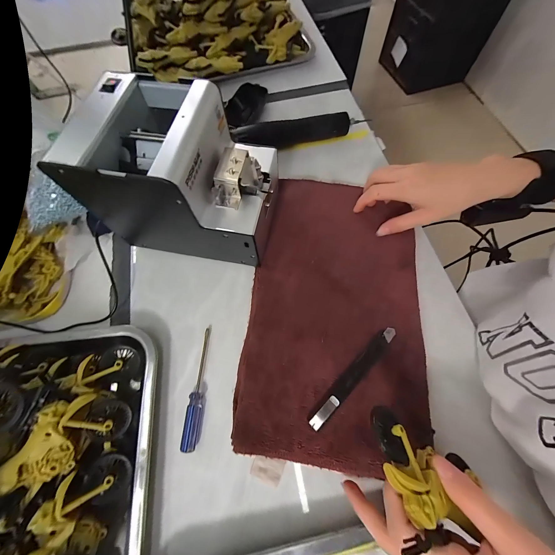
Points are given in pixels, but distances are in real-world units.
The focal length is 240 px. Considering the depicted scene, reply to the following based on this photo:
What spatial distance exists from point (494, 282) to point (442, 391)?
0.178 m

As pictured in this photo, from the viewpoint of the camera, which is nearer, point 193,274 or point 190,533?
point 190,533

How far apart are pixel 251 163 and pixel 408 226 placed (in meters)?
0.203

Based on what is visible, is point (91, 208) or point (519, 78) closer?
point (91, 208)

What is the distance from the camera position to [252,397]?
24.3 centimetres

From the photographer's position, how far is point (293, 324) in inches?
10.84

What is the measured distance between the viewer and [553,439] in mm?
171

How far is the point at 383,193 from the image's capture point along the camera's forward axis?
0.289m

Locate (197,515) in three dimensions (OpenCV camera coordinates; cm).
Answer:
(-7.3, 21.8, 22.1)

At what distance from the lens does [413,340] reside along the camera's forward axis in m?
0.265

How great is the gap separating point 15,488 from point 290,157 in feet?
1.528

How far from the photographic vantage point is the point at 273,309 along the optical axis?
0.277 m

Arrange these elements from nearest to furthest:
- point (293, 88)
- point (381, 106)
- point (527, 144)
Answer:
point (293, 88) < point (527, 144) < point (381, 106)

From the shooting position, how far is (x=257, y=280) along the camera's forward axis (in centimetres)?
29.5

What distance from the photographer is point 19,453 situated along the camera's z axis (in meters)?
0.193

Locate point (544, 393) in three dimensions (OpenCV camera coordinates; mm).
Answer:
(211, 92, 190)

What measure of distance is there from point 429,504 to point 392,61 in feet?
6.804

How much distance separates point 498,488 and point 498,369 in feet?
0.376

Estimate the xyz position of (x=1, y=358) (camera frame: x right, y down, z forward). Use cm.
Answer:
(-28.8, 8.5, 25.1)

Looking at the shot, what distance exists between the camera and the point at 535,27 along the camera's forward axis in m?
1.100

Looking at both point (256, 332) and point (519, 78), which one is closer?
point (256, 332)

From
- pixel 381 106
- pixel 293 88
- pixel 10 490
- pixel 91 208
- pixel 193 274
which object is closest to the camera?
pixel 10 490

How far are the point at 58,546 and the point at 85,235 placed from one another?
0.317 m
